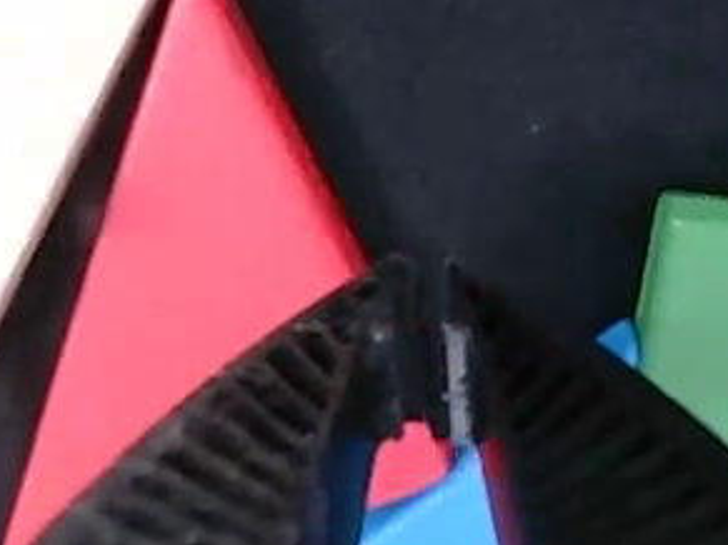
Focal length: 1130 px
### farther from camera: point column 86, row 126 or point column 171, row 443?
Point column 86, row 126.

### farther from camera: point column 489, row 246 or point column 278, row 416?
Point column 489, row 246.

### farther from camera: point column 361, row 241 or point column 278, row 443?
Point column 361, row 241.

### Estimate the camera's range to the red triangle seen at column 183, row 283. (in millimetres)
The camera is 148 mm from the red triangle seen at column 183, row 283.

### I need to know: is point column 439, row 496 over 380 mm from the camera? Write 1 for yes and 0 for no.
0

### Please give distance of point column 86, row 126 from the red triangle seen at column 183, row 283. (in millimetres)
roughly 24 mm

